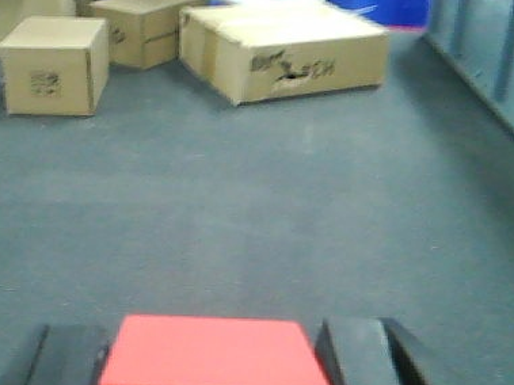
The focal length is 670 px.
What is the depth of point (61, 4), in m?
1.054
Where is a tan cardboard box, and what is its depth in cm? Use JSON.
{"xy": [257, 53], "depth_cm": 90.4}
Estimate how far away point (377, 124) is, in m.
0.870
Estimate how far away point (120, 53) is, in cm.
106.9
